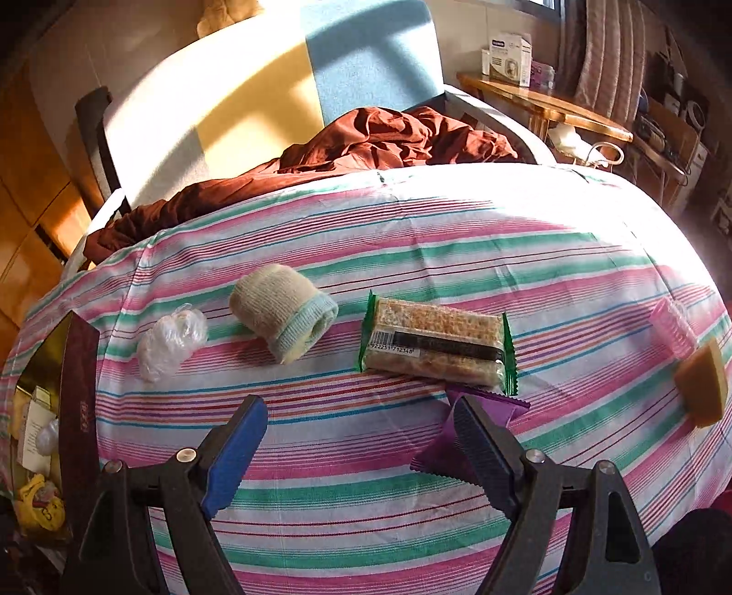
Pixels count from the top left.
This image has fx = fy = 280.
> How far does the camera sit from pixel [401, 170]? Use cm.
It's about 33.3 centimetres away.
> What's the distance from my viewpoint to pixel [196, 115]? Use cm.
Estimated at 56.9 centimetres.
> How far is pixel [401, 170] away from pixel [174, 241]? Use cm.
roughly 31.9 centimetres
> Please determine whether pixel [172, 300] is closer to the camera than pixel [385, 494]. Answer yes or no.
no
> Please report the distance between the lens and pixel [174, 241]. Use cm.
Looks like 30.8 centimetres.
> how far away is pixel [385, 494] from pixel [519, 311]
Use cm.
About 17.2 centimetres, straight-line.
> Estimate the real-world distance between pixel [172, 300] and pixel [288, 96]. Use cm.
Close to 69.8 centimetres.
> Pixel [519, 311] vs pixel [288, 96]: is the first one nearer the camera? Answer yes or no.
yes
